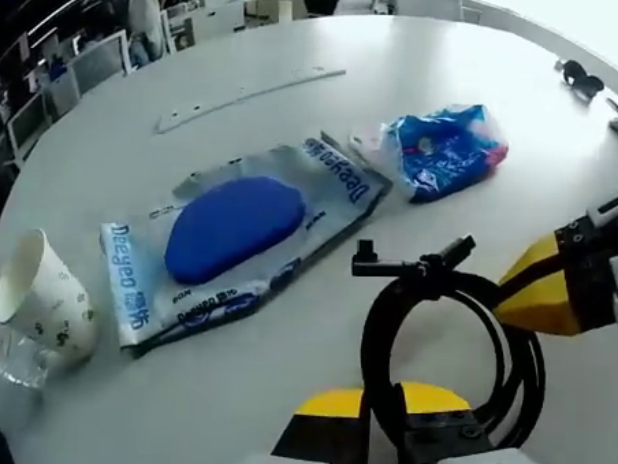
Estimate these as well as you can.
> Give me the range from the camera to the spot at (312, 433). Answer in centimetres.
6.8cm
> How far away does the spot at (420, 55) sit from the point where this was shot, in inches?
19.2in
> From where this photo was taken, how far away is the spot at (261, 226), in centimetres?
20.0cm
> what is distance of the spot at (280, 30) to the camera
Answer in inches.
26.5in
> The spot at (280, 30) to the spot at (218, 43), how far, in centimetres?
17.6cm
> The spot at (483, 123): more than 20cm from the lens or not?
yes
